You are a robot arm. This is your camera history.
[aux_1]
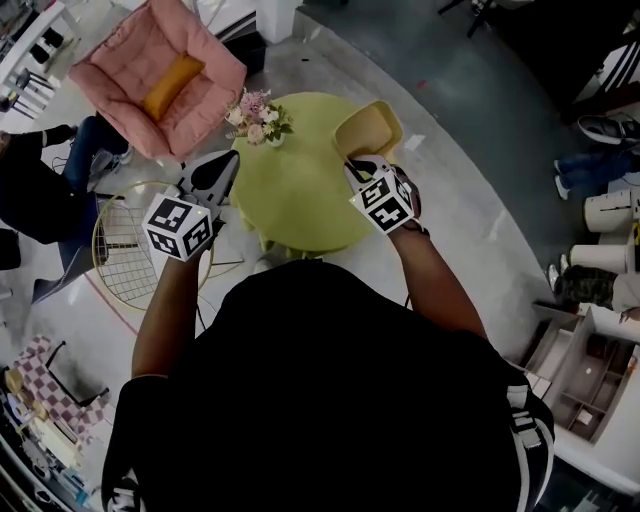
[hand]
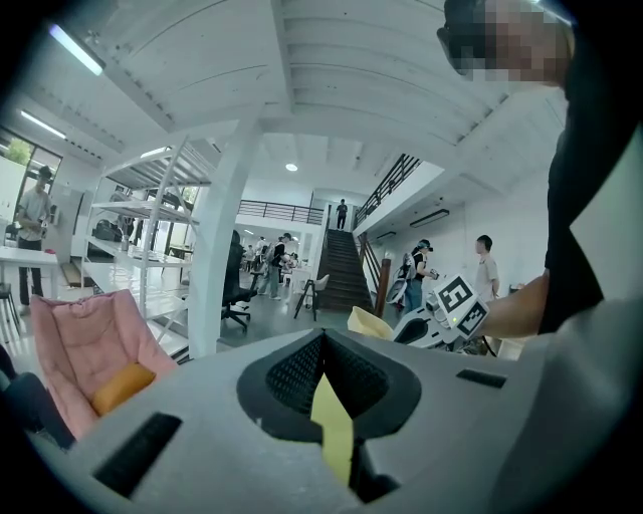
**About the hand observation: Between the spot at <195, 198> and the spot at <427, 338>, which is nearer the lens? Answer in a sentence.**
In the comparison between the spot at <427, 338> and the spot at <195, 198>, the closer to the camera is the spot at <427, 338>.

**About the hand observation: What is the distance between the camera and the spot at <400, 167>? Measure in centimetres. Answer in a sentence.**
The spot at <400, 167> appears at a camera distance of 307.0 centimeters.

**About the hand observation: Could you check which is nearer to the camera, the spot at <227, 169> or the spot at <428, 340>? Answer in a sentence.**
Of the spot at <227, 169> and the spot at <428, 340>, nearest the camera position is the spot at <428, 340>.

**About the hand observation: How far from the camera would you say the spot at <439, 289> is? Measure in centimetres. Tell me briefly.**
The spot at <439, 289> sits 23.4 centimeters from the camera.

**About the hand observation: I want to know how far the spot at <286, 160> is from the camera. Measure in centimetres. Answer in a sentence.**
The camera sees the spot at <286, 160> at a depth of 625.9 centimeters.

